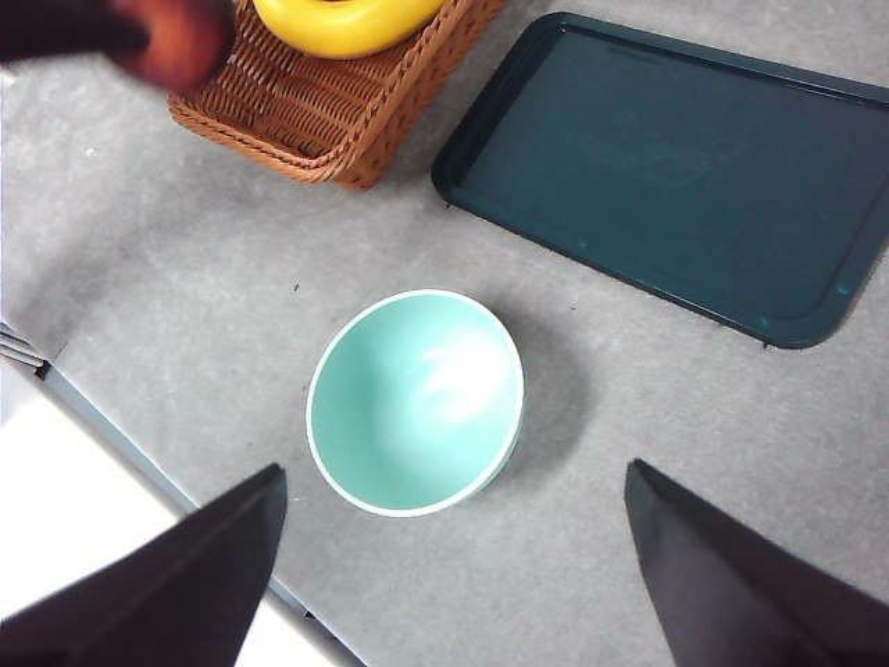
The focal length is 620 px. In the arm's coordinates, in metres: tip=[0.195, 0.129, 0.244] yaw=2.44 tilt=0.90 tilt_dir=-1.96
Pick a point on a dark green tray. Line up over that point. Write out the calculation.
Dark green tray: pixel (711, 177)
Spot straight below the gripper: (615, 584)
Offset right in the picture ≈ 0.081 m
Offset up in the picture ≈ 0.220 m
Picture right, in the arm's axes = (cos(yaw), sin(yaw)) = (cos(2.44), sin(2.44)) = (-0.764, 0.645)
Picture up, in the arm's axes = (-sin(yaw), cos(yaw)) = (-0.645, -0.764)
Move = offset right × picture right + offset up × picture up = 0.081 × (-0.764, 0.645) + 0.220 × (-0.645, -0.764) = (-0.204, -0.116) m
Goal = tip + move = (0.195, 0.129) + (-0.204, -0.116) = (-0.009, 0.013) m
Distance to move = √((-0.204)² + (-0.116)²) = 0.235 m
Lined up to begin with (within 0.02 m)? 0.235 ≥ 0.02, so no
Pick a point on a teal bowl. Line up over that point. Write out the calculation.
Teal bowl: pixel (418, 385)
Spot straight below the gripper: (615, 584)
Offset right in the picture ≈ -0.103 m
Offset up in the picture ≈ 0.112 m
Picture right, in the arm's axes = (cos(yaw), sin(yaw)) = (cos(2.44), sin(2.44)) = (-0.764, 0.645)
Picture up, in the arm's axes = (-sin(yaw), cos(yaw)) = (-0.645, -0.764)
Move = offset right × picture right + offset up × picture up = -0.103 × (-0.764, 0.645) + 0.112 × (-0.645, -0.764) = (0.006, -0.152) m
Goal = tip + move = (0.195, 0.129) + (0.006, -0.152) = (0.201, -0.023) m
Distance to move = √(0.006² + (-0.152)²) = 0.152 m
Lined up to begin with (within 0.02 m)? 0.152 ≥ 0.02, so no
